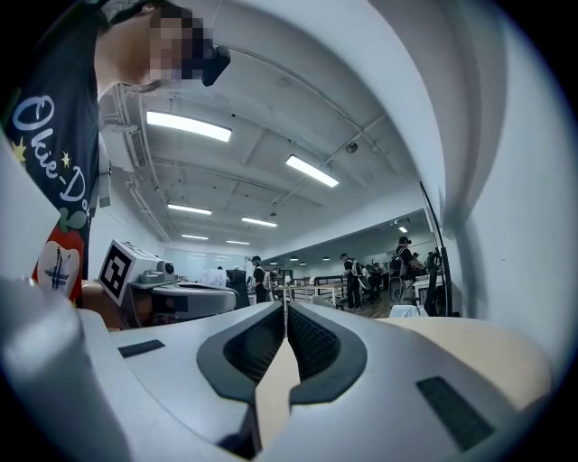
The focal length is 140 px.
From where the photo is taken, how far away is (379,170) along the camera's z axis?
274.0 cm

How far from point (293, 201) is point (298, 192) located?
56.6 centimetres

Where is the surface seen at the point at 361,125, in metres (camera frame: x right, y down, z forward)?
(1.136, -1.649, 1.625)

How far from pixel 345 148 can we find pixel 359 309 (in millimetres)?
3882

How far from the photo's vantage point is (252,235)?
6021mm

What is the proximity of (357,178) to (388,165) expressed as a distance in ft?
2.65

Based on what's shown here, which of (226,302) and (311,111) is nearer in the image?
(226,302)

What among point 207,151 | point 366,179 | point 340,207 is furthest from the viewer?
point 340,207

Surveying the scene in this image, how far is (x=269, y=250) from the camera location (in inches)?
228.80

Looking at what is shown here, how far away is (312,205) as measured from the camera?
15.629 ft

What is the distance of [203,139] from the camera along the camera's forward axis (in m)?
2.02

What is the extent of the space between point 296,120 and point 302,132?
0.23 meters

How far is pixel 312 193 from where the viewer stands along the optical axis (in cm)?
392.9

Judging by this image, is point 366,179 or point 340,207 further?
point 340,207

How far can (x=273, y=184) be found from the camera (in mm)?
3537

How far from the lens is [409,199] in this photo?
233.6 cm

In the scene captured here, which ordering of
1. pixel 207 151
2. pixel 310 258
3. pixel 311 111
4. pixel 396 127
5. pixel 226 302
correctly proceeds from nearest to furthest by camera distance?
pixel 226 302
pixel 396 127
pixel 311 111
pixel 207 151
pixel 310 258

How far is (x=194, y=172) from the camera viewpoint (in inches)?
114.69

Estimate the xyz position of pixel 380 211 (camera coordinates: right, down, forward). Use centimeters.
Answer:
(225.4, -51.8, 291.9)

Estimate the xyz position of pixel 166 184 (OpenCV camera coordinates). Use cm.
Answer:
(-357.9, -143.2, 311.6)

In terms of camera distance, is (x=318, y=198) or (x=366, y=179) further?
(x=318, y=198)

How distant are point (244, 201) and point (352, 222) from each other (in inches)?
135.96

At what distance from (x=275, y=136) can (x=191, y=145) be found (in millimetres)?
1674
